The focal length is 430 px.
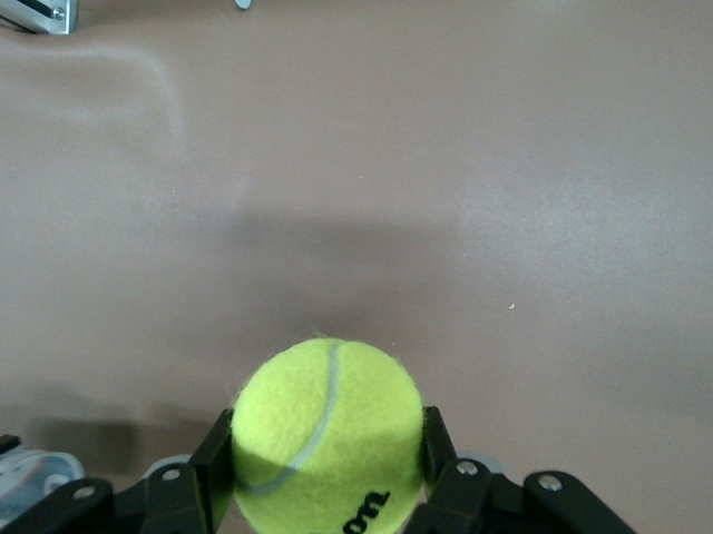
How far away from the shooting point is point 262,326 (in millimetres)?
419

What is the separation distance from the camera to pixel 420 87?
36.8 centimetres

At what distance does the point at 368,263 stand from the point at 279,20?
0.238m

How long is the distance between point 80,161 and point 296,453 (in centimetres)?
46.2

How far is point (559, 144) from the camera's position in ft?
1.138

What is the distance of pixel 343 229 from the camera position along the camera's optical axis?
393 millimetres

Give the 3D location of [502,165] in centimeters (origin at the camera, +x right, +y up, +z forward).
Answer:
(12.0, 8.6, 35.8)

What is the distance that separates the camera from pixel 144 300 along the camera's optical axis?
1.468 feet

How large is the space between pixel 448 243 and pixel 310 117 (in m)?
0.169

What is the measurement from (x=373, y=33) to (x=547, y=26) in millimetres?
142

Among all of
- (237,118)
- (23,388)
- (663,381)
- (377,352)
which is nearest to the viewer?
(377,352)

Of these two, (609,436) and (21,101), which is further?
(21,101)

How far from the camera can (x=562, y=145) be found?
1.137ft

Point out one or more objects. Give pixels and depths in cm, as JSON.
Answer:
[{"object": "yellow-green tennis ball", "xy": [329, 428], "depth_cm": 12.5}]

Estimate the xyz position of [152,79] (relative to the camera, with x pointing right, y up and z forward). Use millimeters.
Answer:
(-207, 189, 427)

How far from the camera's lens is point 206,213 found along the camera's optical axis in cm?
42.4

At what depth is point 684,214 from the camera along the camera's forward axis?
0.330 m

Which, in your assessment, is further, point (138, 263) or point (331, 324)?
point (138, 263)
